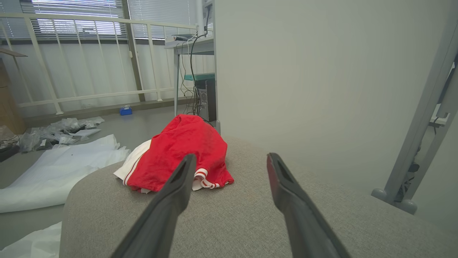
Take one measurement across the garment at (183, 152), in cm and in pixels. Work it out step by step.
Actual size ≈ 22.1 cm
Edges: (127, 158), (226, 148)
Size in pixels = sqrt((226 - 127)^2 + (158 - 148)^2) = 100 px
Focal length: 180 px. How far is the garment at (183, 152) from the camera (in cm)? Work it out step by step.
Depth = focal length * actual size / size in pixels = 180 * 22.1 / 100 = 39.8 cm
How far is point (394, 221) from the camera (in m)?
0.265
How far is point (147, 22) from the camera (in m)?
1.991
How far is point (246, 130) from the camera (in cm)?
100.1
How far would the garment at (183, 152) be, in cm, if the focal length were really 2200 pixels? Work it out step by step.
Depth = focal length * actual size / size in pixels = 2200 * 22.1 / 100 = 486.2 cm
